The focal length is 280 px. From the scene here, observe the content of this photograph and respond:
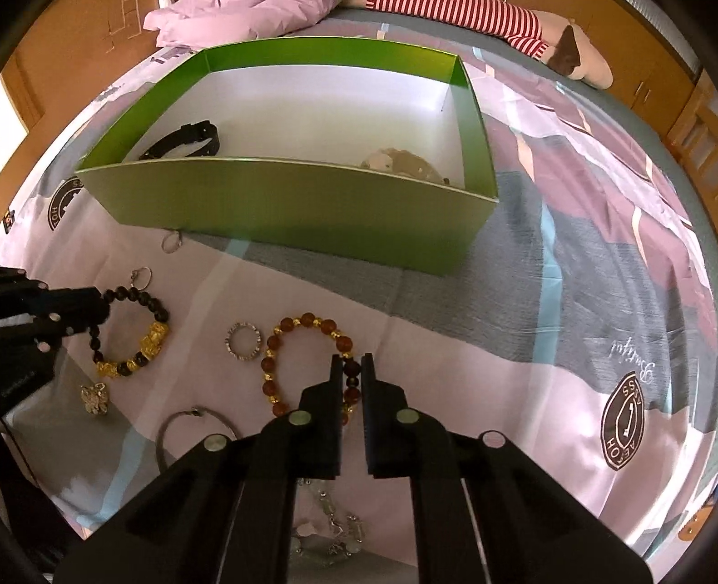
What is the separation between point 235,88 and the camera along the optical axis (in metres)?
0.231

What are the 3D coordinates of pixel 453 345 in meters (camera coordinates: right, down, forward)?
(0.053, 0.030, 0.148)

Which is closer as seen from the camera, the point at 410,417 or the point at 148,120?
the point at 410,417

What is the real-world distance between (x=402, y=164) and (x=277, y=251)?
95 millimetres

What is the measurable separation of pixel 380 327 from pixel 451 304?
0.045 meters

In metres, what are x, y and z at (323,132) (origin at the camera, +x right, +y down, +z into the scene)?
(-0.030, -0.138, 0.212)

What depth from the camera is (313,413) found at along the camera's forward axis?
0.264 ft

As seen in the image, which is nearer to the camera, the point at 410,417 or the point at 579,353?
the point at 410,417

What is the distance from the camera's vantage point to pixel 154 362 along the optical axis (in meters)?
0.133

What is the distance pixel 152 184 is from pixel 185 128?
11.7 cm

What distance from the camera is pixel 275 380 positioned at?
0.137 metres

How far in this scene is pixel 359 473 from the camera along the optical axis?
0.120 meters

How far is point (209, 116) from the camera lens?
0.734 ft

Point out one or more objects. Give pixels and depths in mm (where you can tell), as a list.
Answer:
- amber bead bracelet [308,365]
- bed sheet [561,360]: 132 mm
- striped plush [471,19]

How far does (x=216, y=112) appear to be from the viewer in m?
0.227

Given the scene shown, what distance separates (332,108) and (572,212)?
25.0cm

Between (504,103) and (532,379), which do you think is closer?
(532,379)

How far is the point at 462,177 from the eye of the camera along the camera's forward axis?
15.5 centimetres
